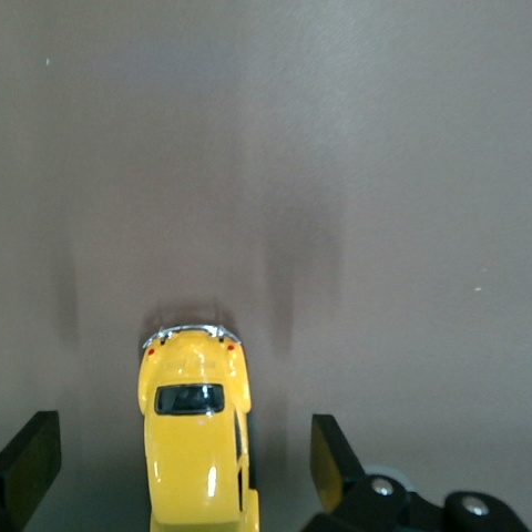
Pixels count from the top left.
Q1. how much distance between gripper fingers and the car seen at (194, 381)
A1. roughly 17 mm

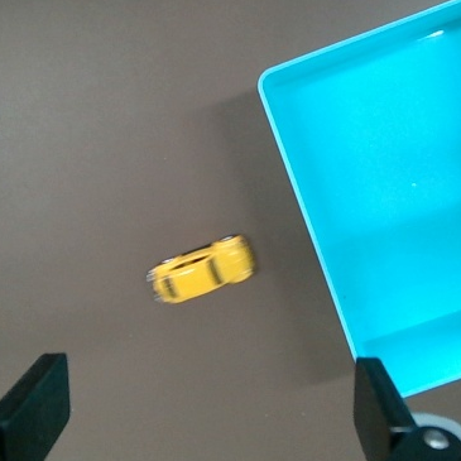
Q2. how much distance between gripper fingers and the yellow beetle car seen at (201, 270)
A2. roughly 332 mm

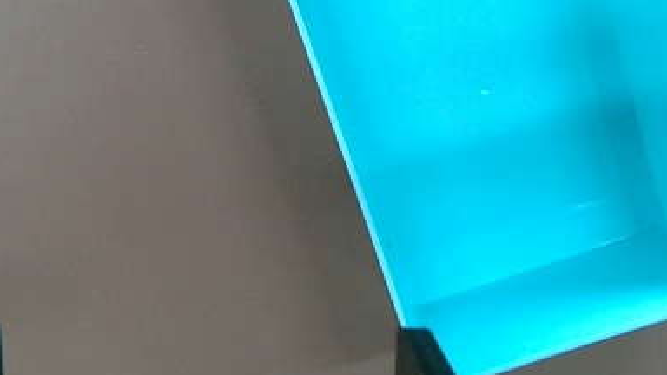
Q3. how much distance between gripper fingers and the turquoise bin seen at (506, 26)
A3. roughly 421 mm

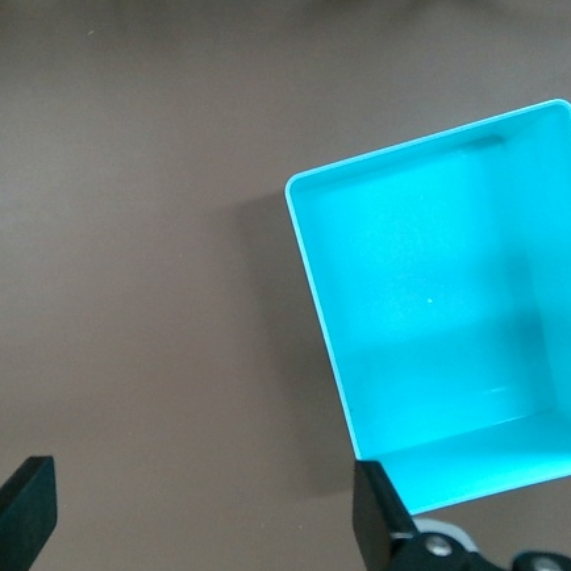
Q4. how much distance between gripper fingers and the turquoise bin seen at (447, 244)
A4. roughly 433 mm

